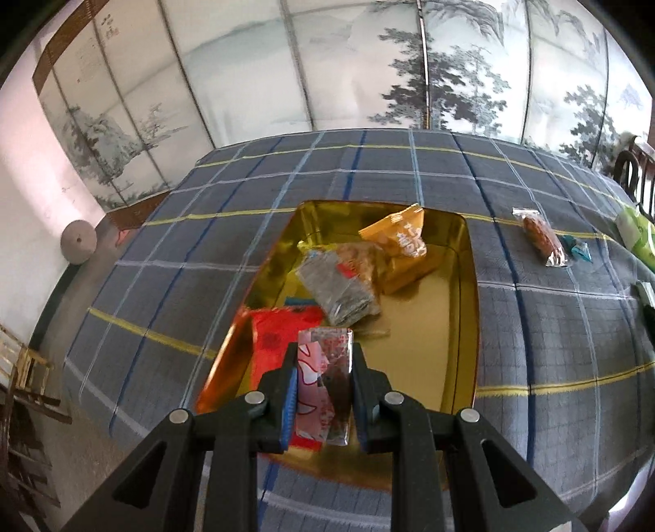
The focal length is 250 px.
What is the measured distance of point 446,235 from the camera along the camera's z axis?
23.5 centimetres

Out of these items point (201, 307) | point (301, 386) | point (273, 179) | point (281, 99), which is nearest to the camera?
point (301, 386)

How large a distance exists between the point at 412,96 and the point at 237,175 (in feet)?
2.526

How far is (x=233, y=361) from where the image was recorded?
19.1 cm

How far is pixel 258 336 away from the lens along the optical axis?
0.634ft

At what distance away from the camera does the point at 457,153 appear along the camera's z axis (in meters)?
0.391

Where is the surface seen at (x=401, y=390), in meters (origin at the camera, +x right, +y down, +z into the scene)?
(0.062, 0.086, 0.180)

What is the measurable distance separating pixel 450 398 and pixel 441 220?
0.164 meters

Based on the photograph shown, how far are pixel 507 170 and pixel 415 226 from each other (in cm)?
32.8

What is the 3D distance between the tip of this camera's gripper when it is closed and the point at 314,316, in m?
0.065

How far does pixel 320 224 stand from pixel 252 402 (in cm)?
23.3

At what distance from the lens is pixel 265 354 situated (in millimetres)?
185

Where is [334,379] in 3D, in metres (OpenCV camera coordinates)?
(0.005, 0.040, 0.099)

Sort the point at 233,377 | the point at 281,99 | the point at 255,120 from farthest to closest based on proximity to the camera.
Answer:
the point at 255,120 > the point at 281,99 > the point at 233,377

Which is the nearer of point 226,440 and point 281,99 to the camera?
point 226,440

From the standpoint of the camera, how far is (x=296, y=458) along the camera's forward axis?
6.16 inches

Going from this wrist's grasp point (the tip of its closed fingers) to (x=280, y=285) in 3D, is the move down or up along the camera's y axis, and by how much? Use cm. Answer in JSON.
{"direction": "up", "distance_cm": 3.2}

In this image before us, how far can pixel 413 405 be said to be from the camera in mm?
71

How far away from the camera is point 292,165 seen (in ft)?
1.425

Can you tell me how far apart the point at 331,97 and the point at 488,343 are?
1038 mm

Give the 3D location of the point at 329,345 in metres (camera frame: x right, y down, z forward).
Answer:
(0.003, 0.026, 0.103)

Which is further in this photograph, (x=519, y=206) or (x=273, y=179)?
(x=273, y=179)

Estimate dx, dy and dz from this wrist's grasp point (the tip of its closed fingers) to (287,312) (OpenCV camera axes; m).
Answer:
(-0.029, -0.011, 0.071)

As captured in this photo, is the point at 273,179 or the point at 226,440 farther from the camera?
the point at 273,179

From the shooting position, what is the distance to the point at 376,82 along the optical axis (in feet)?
2.379

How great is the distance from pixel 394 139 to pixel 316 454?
1.776 ft

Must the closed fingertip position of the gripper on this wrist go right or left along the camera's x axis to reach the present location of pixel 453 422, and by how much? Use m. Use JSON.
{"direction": "right", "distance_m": 0.043}
